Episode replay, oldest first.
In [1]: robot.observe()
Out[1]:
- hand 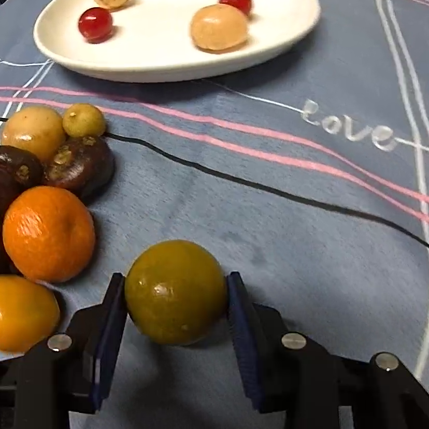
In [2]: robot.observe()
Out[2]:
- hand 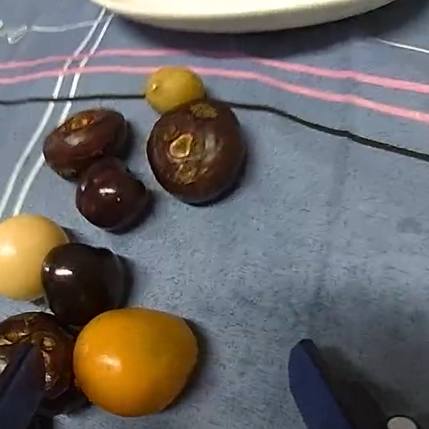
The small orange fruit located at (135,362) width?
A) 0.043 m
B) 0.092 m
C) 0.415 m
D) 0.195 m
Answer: A
